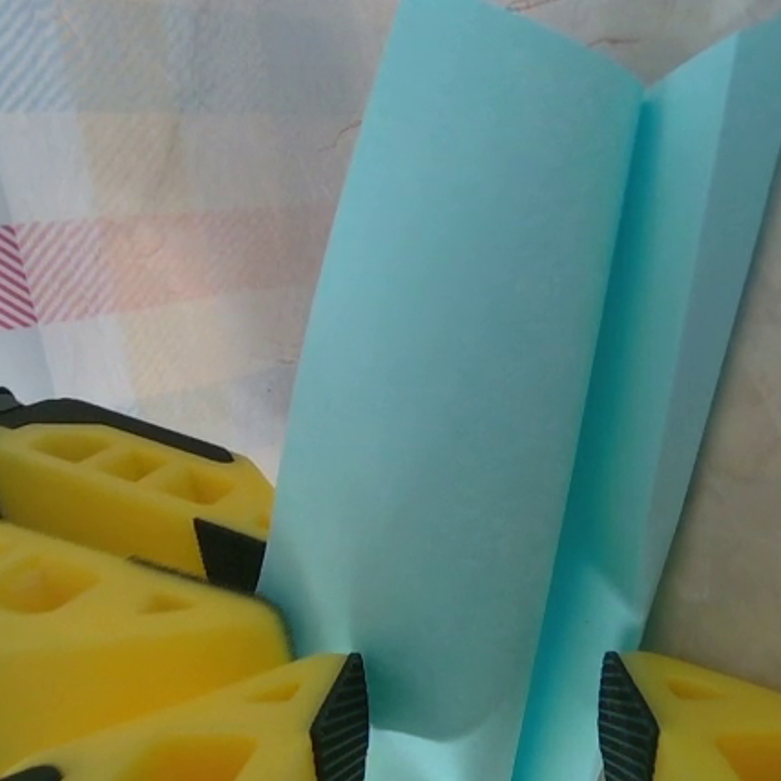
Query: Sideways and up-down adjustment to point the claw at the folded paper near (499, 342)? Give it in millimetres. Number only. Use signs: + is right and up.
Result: +2, +45
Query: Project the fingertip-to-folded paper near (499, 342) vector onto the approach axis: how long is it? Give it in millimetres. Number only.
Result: 7
